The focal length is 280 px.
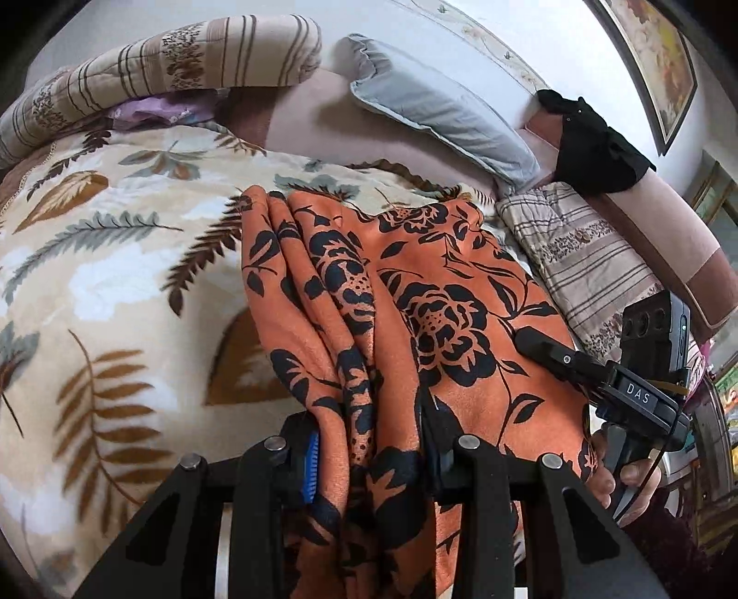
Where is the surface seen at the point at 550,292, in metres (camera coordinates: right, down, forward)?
(0.448, -0.060, 0.589)

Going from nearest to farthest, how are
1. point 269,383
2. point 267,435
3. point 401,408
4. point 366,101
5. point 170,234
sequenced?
point 401,408 < point 267,435 < point 269,383 < point 170,234 < point 366,101

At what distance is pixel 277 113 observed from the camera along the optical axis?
0.43m

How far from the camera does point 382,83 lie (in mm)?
396

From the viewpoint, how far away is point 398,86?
1.327 feet

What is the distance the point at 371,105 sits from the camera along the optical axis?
423mm

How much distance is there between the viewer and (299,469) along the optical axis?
0.238ft

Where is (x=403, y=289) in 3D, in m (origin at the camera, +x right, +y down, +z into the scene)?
(0.022, -0.017, 0.172)

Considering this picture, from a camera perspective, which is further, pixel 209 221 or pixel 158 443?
pixel 209 221

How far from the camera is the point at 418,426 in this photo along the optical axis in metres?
0.09

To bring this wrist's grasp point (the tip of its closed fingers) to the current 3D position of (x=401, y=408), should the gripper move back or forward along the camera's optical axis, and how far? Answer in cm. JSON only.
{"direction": "back", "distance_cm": 3.8}

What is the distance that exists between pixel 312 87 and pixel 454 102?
29.5 cm

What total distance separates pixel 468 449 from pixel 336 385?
0.171 ft

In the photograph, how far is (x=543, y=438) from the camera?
0.12 metres

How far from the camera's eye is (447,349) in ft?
0.47

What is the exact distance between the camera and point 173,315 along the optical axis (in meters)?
0.20

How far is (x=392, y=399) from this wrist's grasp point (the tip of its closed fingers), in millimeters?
37

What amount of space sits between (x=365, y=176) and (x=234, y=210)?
12.45 inches

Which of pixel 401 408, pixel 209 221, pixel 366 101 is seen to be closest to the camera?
pixel 401 408

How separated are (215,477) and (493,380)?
137 mm

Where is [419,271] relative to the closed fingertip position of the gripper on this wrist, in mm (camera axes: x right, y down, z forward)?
(35, -65, 55)

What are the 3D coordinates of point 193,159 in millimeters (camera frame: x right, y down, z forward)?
(-283, -255, 342)

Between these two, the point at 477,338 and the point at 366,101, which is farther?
the point at 366,101

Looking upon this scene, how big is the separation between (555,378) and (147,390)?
0.937 feet

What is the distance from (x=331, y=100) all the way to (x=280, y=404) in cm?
56.5

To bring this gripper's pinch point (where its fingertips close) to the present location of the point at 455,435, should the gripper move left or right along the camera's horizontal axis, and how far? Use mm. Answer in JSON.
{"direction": "right", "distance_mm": 29}

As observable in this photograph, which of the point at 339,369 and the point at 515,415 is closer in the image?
the point at 339,369
